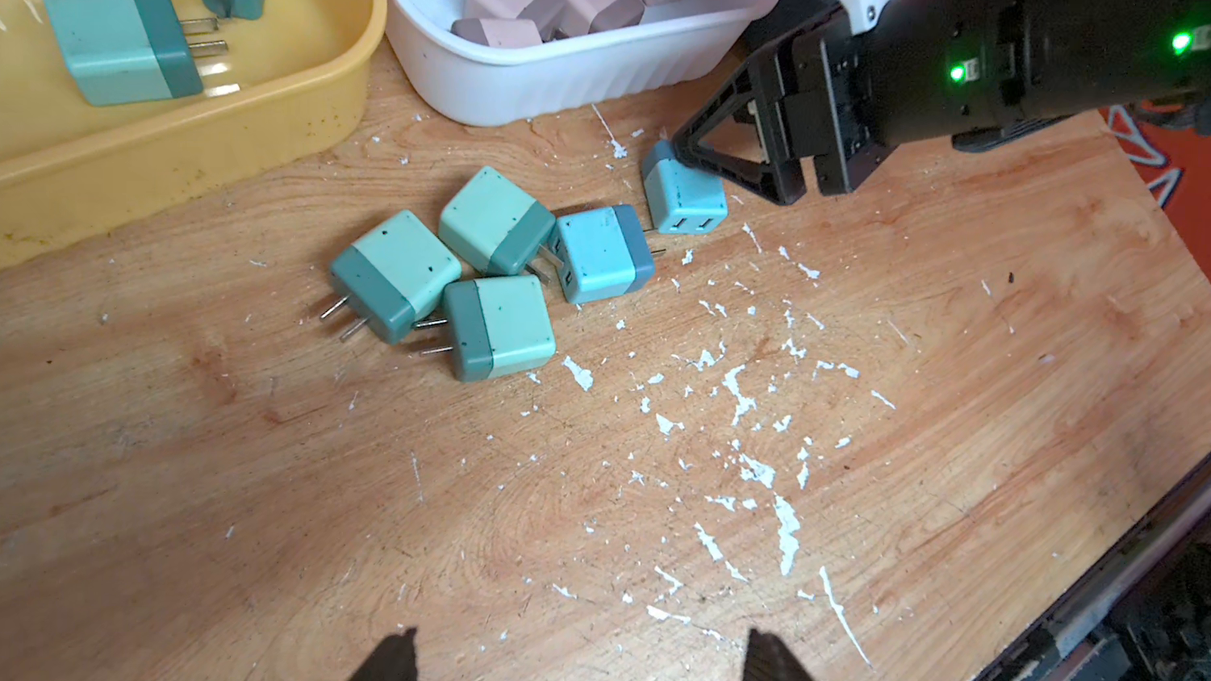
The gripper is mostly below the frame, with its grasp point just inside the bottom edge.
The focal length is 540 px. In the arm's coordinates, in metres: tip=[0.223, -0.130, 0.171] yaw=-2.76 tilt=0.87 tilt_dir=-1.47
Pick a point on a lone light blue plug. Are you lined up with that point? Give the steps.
Lone light blue plug: pixel (683, 194)
Spot straight below the gripper: (463, 606)
Offset right in the image ≈ 0.107 m
Offset up in the image ≈ 0.200 m
Image right, in the arm's axes = (cos(yaw), sin(yaw)) = (cos(-2.76), sin(-2.76)) = (-0.928, -0.372)
Image up, in the arm's axes = (-sin(yaw), cos(yaw)) = (0.372, -0.928)
Move = offset right × image right + offset up × image up = 0.107 × (-0.928, -0.372) + 0.200 × (0.372, -0.928) = (-0.025, -0.225) m
New position = tip + move = (0.223, -0.130) + (-0.025, -0.225) = (0.198, -0.355) m
Distance to move = √((-0.025)² + (-0.225)²) = 0.226 m
Lined up (within 0.02 m)? 0.226 ≥ 0.02, so no
